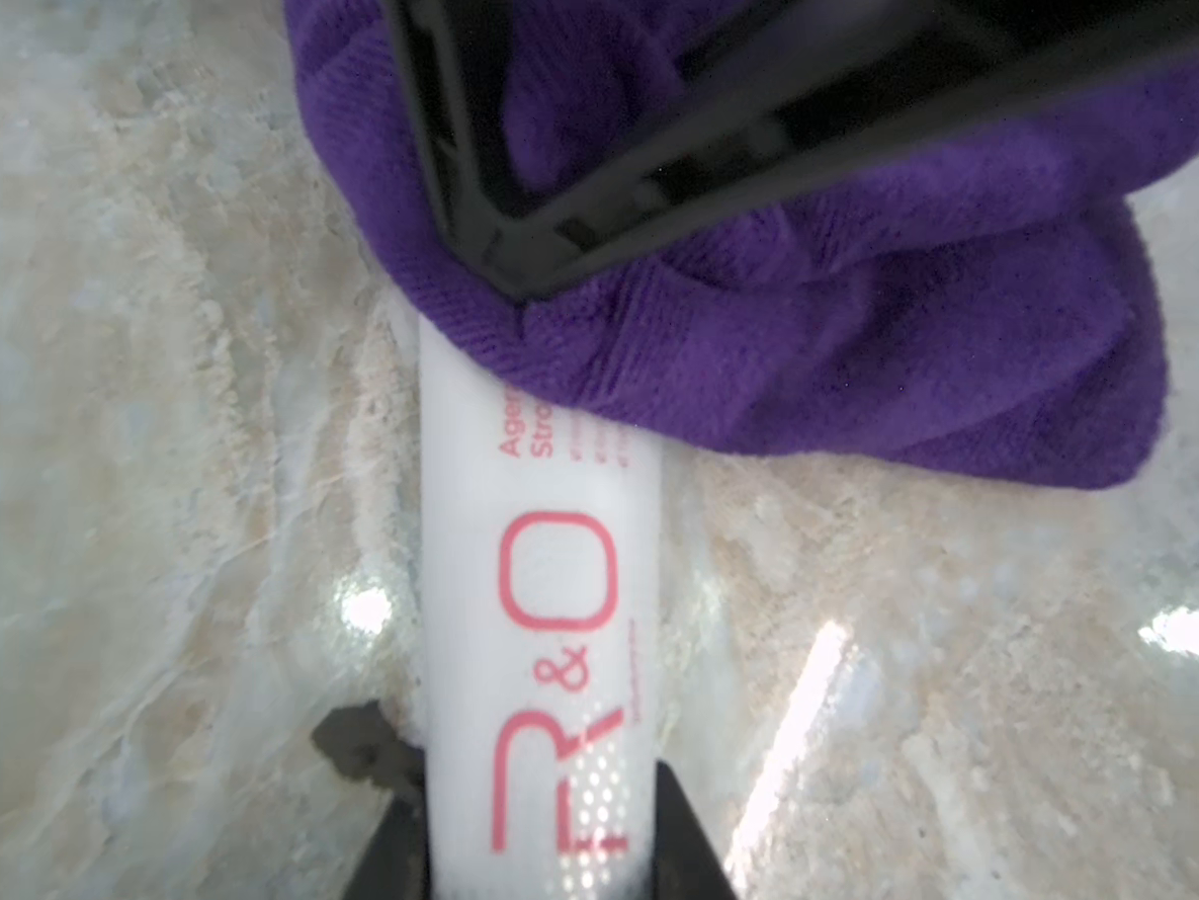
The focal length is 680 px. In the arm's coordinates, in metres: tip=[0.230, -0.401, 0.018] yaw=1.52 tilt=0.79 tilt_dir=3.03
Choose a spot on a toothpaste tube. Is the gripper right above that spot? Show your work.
Toothpaste tube: at (539, 629)
Where the gripper would land: (545, 781)
Gap right in the picture ≈ -0.003 m
Gap up in the picture ≈ 0.019 m
Picture right, in the arm's axes = (cos(yaw), sin(yaw)) = (cos(1.52), sin(1.52)) = (0.051, 0.999)
Picture up, in the arm's axes = (-sin(yaw), cos(yaw)) = (-0.999, 0.051)
Move = gap right × picture right + gap up × picture up = -0.003 × (0.051, 0.999) + 0.019 × (-0.999, 0.051) = (-0.019, -0.002) m
New position = tip + move = (0.230, -0.401) + (-0.019, -0.002) = (0.211, -0.403) m
Length of the move = √((-0.019)² + (-0.002)²) = 0.019 m
Lined up (within 0.02 m)? 0.019 < 0.02, so yes
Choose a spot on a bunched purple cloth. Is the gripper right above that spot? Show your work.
Bunched purple cloth: at (844, 354)
Where the gripper would land: (545, 781)
Gap right in the picture ≈ 0.044 m
Gap up in the picture ≈ 0.056 m
Picture right, in the arm's axes = (cos(yaw), sin(yaw)) = (cos(1.52), sin(1.52)) = (0.051, 0.999)
Picture up, in the arm's axes = (-sin(yaw), cos(yaw)) = (-0.999, 0.051)
Move = gap right × picture right + gap up × picture up = 0.044 × (0.051, 0.999) + 0.056 × (-0.999, 0.051) = (-0.054, 0.047) m
New position = tip + move = (0.230, -0.401) + (-0.054, 0.047) = (0.176, -0.354) m
Length of the move = √((-0.054)² + 0.047²) = 0.072 m
Lined up (within 0.02 m)? 0.072 ≥ 0.02, so no
